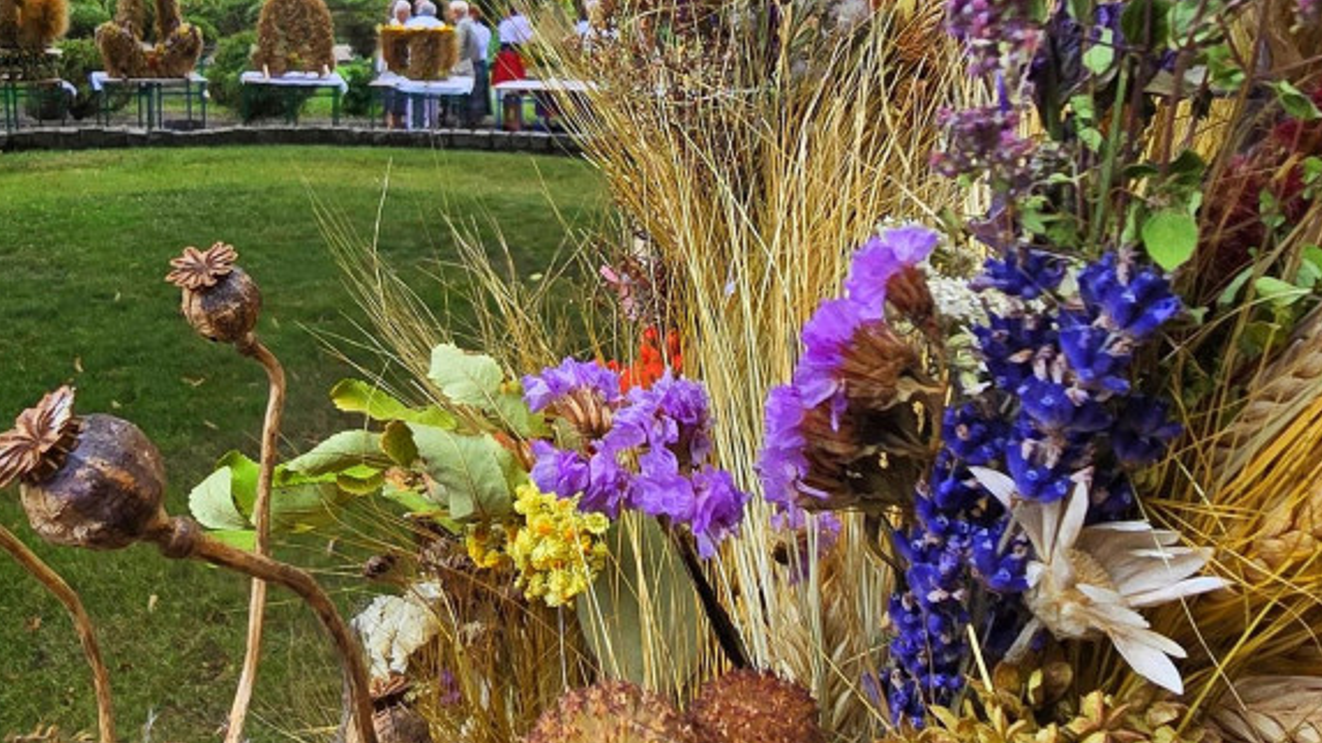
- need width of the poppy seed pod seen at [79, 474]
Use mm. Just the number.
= 30
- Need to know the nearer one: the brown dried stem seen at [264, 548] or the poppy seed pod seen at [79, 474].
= poppy seed pod
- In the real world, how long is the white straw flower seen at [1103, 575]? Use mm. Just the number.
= 63
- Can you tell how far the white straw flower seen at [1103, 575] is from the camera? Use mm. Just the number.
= 368
